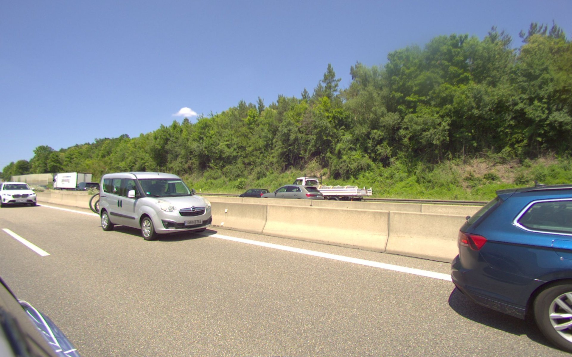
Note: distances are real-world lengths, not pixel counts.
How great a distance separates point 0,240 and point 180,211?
5093 mm

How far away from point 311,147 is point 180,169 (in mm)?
35387

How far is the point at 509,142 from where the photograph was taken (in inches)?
1137

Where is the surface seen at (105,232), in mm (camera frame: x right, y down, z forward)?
(-5491, 1671, 9252)

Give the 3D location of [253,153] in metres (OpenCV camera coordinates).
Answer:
(-4.84, -3.99, 50.73)

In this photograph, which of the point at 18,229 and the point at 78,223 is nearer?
the point at 18,229

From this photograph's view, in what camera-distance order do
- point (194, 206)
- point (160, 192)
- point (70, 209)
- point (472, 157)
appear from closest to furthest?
point (194, 206), point (160, 192), point (70, 209), point (472, 157)

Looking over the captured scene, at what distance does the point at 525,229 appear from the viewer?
277 centimetres

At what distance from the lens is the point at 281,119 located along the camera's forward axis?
1913 inches

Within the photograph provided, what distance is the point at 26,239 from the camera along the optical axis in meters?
8.21

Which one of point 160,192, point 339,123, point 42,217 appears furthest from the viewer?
point 339,123

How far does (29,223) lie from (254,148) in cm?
4081

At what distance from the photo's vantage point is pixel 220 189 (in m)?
50.2

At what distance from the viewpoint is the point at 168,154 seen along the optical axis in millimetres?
73551

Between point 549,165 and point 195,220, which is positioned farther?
point 549,165

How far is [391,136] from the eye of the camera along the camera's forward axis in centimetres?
3534

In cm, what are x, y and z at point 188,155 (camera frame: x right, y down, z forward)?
(-2065, -467, 6588)

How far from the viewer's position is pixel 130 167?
77401 millimetres

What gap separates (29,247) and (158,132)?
7332cm

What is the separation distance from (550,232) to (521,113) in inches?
1317

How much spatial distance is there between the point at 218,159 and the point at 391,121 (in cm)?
3324

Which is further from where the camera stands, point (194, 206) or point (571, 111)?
point (571, 111)

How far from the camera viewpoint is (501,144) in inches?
1182
